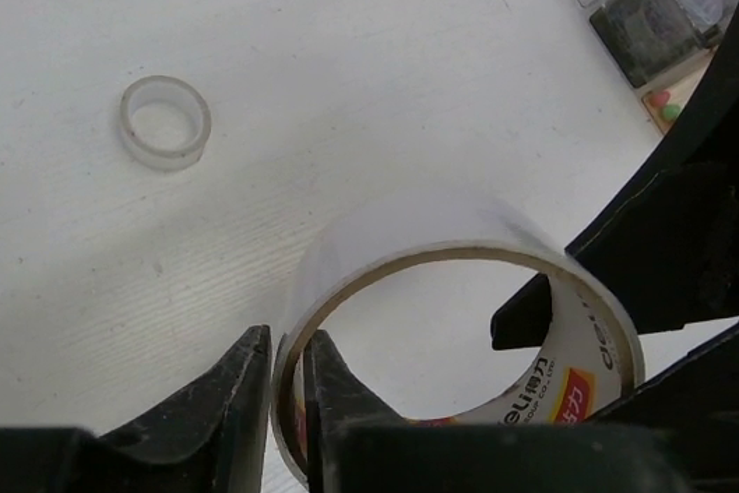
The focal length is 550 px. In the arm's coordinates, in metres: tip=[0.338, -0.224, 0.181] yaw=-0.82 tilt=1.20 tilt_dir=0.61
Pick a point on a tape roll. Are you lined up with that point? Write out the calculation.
Tape roll: at (588, 363)
Where the gripper would land, going straight down: (286, 340)
Gap right in the image: about 0.081 m
Gap up in the image: about -0.006 m
Image right, in the arm's axes = (cos(yaw), sin(yaw)) = (cos(-0.82), sin(-0.82)) = (0.682, -0.731)
Image up, in the arm's axes = (-sin(yaw), cos(yaw)) = (0.731, 0.682)
Move = gap right * image right + gap up * image up = 0.081 * (0.682, -0.731) + (-0.006) * (0.731, 0.682) = (0.051, -0.063) m
New position = tip + move = (0.338, -0.224) + (0.051, -0.063) = (0.389, -0.287) m
Length of the move = sqrt(0.051^2 + (-0.063)^2) = 0.081 m
Lined up (within 0.02 m)? 0.081 >= 0.02, so no
